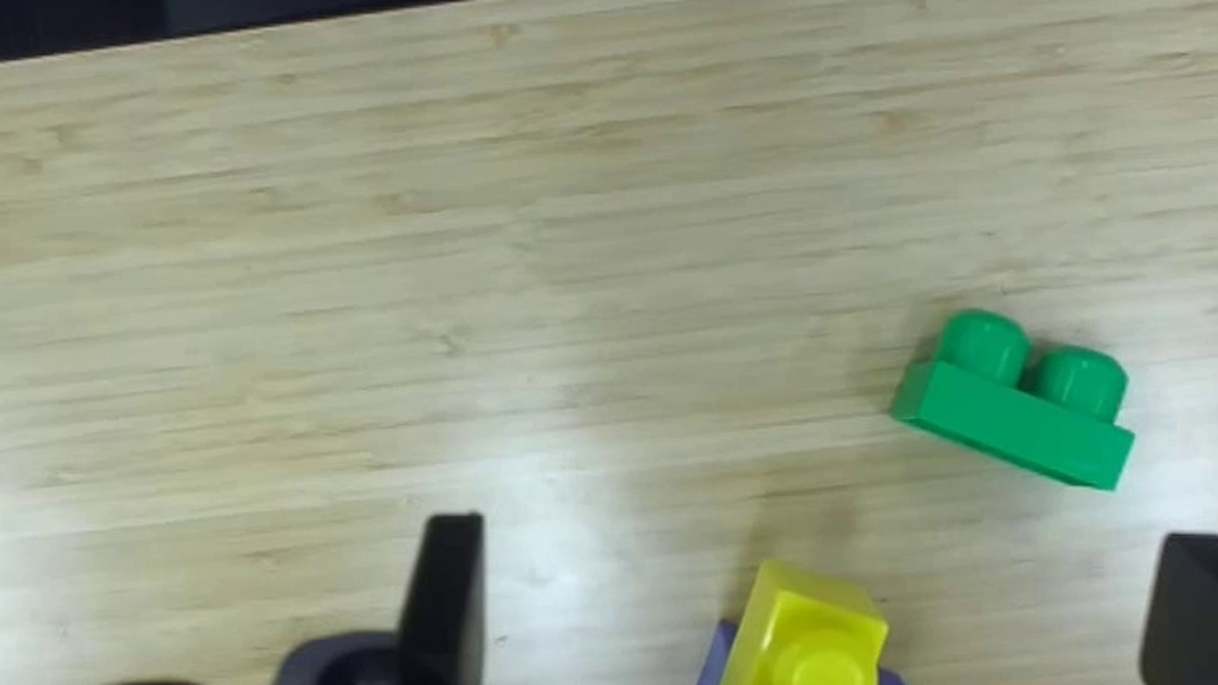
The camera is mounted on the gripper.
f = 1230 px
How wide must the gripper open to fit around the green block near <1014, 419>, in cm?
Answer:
~7.0 cm
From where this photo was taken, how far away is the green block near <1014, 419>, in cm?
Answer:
~37.5 cm
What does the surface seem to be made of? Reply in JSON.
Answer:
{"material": "wood"}
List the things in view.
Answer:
A green toy block, a yellow block on something bluish-purple, a wood-grain surface, and dark gripper parts.
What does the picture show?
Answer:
A robot or hand-held gripper's view of a pale wood-grain surface with a few colourful toy blocks on it and dark gripper parts at the edges.
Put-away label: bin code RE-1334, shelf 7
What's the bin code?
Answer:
The bin code is RE-1334.
